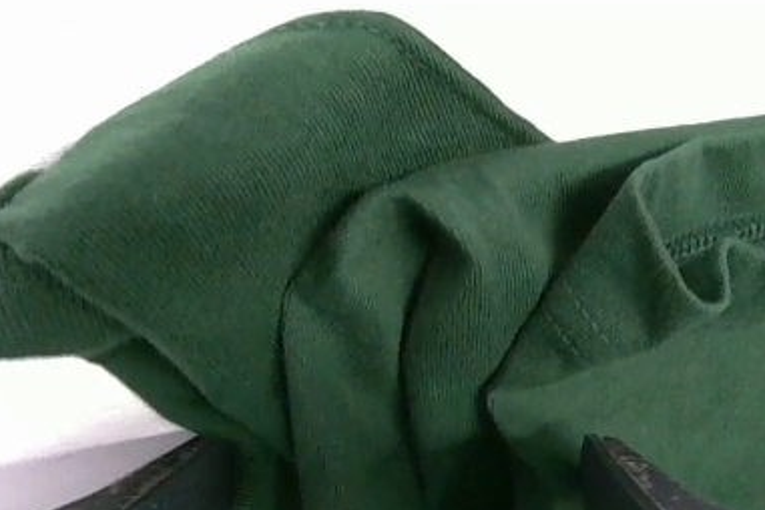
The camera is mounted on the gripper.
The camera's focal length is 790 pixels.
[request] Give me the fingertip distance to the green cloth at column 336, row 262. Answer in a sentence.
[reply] The fingertips are 43 mm from the green cloth.
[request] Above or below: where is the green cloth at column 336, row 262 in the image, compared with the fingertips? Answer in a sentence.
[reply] The green cloth at column 336, row 262 appears above the fingertips in the image.
